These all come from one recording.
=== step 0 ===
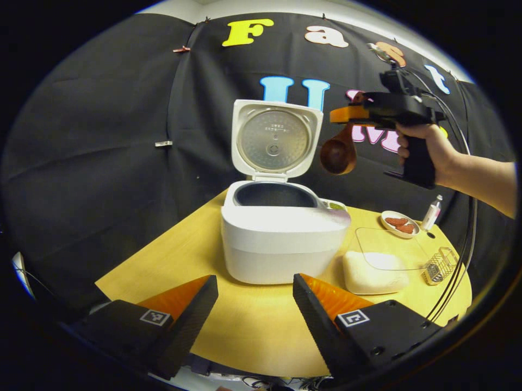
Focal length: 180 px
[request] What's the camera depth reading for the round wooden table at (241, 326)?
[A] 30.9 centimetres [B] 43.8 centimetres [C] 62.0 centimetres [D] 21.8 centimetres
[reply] [D]
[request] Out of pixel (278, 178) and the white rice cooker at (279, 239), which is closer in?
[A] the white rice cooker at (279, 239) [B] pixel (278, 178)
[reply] [A]
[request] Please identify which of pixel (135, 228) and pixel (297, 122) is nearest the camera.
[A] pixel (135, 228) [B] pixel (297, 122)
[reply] [B]
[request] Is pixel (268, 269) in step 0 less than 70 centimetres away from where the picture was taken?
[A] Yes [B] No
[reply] [A]
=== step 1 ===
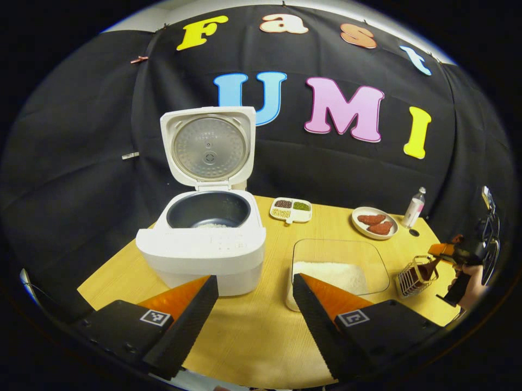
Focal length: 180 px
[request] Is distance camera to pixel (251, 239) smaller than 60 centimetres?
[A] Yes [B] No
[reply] [A]
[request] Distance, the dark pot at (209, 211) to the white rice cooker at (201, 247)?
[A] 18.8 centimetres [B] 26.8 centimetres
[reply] [B]
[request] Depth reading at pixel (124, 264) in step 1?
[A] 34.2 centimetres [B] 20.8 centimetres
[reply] [A]
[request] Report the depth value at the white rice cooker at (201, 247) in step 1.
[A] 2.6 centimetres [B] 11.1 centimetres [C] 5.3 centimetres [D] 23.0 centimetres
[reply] [D]
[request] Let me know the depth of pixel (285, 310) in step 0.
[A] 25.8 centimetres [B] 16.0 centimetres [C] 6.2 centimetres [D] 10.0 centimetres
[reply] [A]
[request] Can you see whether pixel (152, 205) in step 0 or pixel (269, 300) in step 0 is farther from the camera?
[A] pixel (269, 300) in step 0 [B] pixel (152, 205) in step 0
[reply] [B]
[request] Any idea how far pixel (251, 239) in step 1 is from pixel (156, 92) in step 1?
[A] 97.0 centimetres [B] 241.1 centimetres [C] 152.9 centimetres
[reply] [A]
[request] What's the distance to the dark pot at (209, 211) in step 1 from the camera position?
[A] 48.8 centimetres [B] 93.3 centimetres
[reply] [A]
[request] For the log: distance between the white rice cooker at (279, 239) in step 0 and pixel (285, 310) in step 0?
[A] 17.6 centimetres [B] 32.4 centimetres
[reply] [A]
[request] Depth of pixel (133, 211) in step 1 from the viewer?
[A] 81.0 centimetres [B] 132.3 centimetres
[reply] [A]
